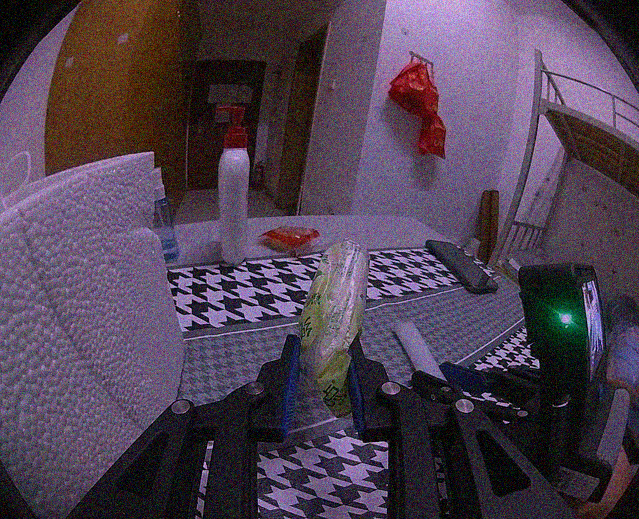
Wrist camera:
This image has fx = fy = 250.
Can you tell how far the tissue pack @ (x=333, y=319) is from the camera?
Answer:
11.2 centimetres
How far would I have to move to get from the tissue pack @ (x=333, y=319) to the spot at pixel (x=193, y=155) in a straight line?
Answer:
385.3 centimetres
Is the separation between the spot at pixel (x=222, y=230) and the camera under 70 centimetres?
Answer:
yes
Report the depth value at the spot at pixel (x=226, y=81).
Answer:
247.5 centimetres
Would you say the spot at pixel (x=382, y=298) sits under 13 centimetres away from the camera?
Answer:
no
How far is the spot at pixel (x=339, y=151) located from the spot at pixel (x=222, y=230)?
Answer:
140.4 centimetres
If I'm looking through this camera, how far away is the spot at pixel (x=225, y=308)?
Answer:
24.2 centimetres
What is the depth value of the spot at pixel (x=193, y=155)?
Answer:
293.5 centimetres
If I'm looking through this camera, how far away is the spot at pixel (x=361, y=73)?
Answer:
106.3 centimetres
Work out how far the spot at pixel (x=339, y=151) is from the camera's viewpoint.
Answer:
144.1 centimetres
